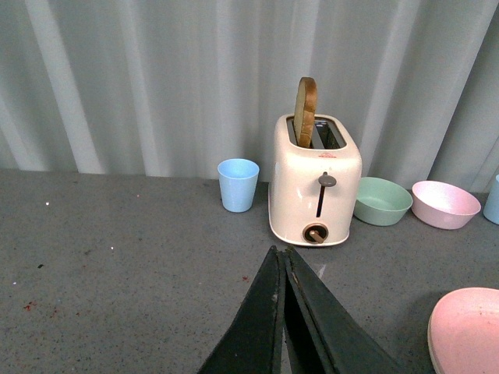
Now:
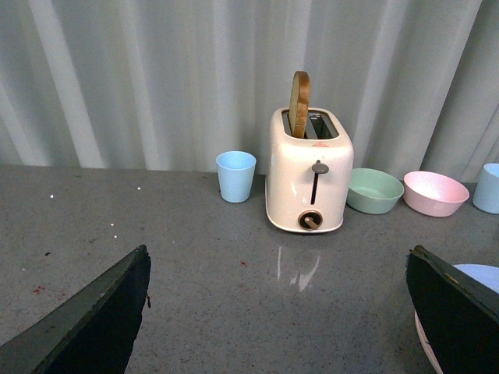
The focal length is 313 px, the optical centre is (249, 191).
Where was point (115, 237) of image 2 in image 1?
[112, 248]
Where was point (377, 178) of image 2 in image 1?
[384, 187]
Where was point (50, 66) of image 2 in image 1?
[46, 69]
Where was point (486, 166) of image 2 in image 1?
[497, 176]
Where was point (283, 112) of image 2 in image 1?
[288, 119]
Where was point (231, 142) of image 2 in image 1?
[234, 148]
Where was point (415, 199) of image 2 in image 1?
[424, 211]
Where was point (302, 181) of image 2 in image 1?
[308, 194]
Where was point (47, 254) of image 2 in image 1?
[40, 266]
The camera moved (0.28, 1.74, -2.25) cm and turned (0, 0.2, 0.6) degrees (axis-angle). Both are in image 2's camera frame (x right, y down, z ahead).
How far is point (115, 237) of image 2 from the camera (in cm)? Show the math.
Same point in image 1: (112, 248)
Lens distortion: small
With the camera's turn undone = (112, 248) rotated by (0, -0.2, -0.6) degrees = (111, 250)
Disparity in y = 250 - 237 = 13 px
Pixels from centre = 250 - 191 = 59 px
Depth = (focal length * move down - pixels from centre * move ahead) / disparity = (313 * 1.74 - 59 * (-2.25)) / 13 = (544.62 - (-132.75)) / 13 = 677.37 / 13 = 52.1 cm
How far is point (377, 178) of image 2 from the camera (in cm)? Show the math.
Same point in image 1: (384, 187)
Lens distortion: small
With the camera's turn undone = (384, 187) rotated by (0, -0.2, -0.6) degrees = (383, 186)
Disparity in y = 186 - 178 = 8 px, too small to triangulate
Depth by eye ~ 68.5 cm
